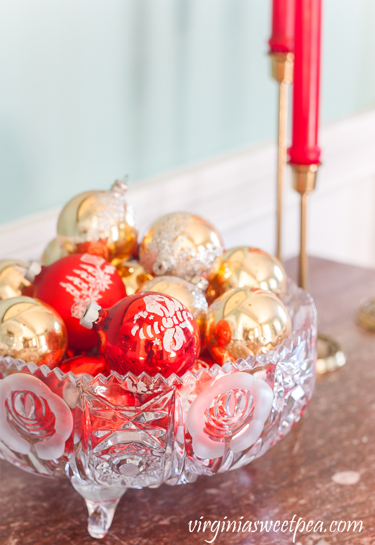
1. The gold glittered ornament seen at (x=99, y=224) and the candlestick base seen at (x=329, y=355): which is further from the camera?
The candlestick base.
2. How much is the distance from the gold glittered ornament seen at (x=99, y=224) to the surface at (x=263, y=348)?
Around 5.8 inches.
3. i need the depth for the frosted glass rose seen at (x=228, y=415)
Around 22.7 inches.
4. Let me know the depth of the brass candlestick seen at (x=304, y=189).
Around 30.5 inches.
